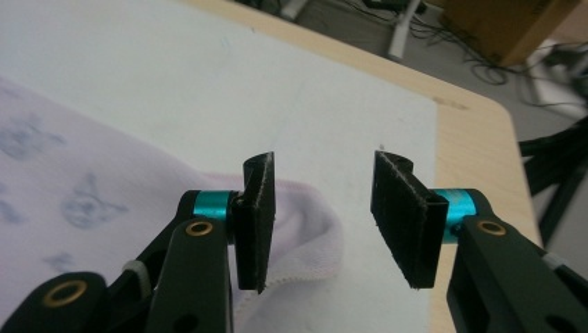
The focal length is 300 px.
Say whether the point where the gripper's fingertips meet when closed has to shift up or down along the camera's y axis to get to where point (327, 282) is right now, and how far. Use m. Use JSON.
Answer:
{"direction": "down", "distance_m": 0.059}

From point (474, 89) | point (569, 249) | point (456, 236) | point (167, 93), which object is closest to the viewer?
point (456, 236)

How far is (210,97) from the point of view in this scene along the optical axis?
0.773ft

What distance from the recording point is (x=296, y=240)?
0.587ft

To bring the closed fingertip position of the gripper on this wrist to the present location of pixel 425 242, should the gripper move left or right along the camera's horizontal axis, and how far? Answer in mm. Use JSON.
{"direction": "right", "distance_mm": 23}

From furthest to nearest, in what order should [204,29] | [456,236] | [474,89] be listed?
[474,89] → [204,29] → [456,236]

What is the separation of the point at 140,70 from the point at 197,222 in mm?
215

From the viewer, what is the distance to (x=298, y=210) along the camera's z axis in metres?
0.189

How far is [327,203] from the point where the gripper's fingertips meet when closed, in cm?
8.8

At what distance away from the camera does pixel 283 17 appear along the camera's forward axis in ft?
5.014

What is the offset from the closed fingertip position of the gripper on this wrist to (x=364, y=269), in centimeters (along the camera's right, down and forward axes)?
(3.3, 5.5, 6.6)

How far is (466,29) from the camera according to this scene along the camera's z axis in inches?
72.59

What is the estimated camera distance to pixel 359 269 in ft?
0.583

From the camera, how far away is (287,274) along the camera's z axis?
16.2cm

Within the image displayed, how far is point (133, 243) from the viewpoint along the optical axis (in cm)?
16.0

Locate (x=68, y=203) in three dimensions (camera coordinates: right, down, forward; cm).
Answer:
(-12.4, 2.1, 16.5)

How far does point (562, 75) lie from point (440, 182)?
2129 millimetres

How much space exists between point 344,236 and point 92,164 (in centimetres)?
16.1

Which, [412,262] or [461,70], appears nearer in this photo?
[412,262]

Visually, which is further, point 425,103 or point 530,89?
point 530,89

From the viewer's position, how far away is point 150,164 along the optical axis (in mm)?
188

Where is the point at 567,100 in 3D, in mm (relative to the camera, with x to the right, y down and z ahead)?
(1474, -352, 1610)

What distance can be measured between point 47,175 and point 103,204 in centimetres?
3.8

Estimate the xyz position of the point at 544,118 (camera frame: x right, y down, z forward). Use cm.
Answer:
(127.7, -24.1, 152.4)

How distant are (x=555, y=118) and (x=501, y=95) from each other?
0.289 metres

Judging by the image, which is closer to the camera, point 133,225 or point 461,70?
point 133,225

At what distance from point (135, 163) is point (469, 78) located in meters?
1.827
